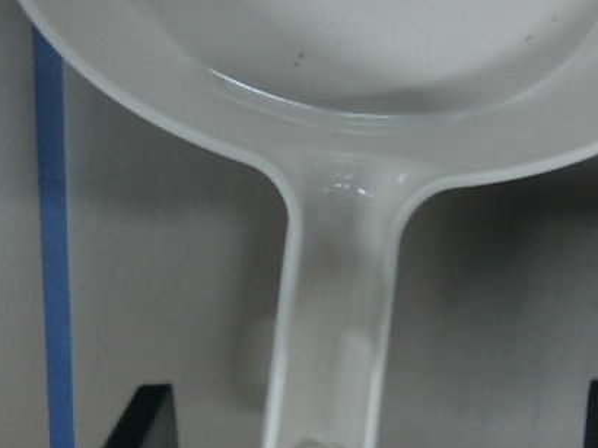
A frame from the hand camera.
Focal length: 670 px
In this photo, does the surface at (315,22) lie less than 50cm from the point the shot was taken from?

Yes.

Let me check the distance from the surface at (73,175) to the surface at (315,22).

~10.3cm.

I want to know how far the surface at (374,349) is from the camera.

~20.7cm.

